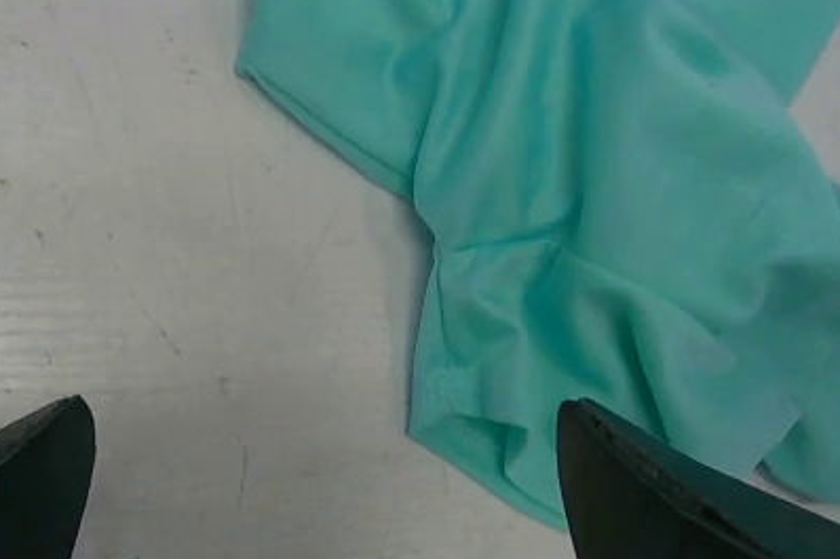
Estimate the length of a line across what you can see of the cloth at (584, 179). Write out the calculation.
Physical size: about 14.0 cm
Edges: (414, 375), (712, 33)
Size in the image = sqrt((712 - 414)^2 + (375 - 33)^2) = 454 px
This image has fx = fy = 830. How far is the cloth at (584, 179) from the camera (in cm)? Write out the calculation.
Distance from the camera = focal length * physical size / size in the image = 830 * 14.0 / 454 = 25.6 cm
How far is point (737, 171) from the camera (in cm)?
25.3
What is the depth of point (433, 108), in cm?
26.0
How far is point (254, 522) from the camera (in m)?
0.238
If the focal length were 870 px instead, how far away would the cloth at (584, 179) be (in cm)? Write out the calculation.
Distance from the camera = focal length * physical size / size in the image = 870 * 14.0 / 454 = 26.8 cm
